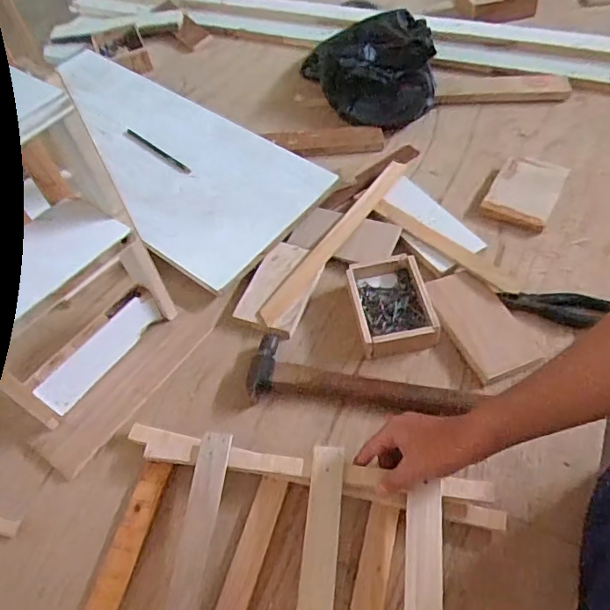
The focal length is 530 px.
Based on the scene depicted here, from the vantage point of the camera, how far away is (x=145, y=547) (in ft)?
1.928

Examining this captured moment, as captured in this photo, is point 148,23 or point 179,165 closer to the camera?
point 179,165

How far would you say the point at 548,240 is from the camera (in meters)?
0.773

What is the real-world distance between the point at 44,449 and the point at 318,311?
0.391 meters

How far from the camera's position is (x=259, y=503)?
1.917ft

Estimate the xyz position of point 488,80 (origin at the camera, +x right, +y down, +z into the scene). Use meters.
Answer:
(0.343, -0.420, 0.992)

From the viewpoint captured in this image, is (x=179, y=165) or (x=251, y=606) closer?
(x=251, y=606)

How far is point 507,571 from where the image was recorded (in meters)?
0.534

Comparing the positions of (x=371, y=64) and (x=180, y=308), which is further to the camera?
(x=371, y=64)

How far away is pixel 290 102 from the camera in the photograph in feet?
3.565

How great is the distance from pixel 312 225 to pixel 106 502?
47.3 cm

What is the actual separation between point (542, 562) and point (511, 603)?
0.171 ft

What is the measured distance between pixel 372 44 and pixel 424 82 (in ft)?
0.402

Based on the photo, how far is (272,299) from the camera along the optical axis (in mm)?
748

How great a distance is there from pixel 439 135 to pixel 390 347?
1.417 feet

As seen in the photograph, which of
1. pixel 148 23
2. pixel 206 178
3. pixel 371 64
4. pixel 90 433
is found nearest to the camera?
pixel 90 433

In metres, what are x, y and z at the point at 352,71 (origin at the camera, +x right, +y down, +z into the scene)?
(0.086, -0.429, 0.975)

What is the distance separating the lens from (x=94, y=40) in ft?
4.058

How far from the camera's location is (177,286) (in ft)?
2.554

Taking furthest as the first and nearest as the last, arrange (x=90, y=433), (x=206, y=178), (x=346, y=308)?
1. (x=206, y=178)
2. (x=346, y=308)
3. (x=90, y=433)

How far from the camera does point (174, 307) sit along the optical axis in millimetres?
751

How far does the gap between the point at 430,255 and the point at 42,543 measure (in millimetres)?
606

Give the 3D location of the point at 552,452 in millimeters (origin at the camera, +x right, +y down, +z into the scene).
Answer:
(273, 162, 585)
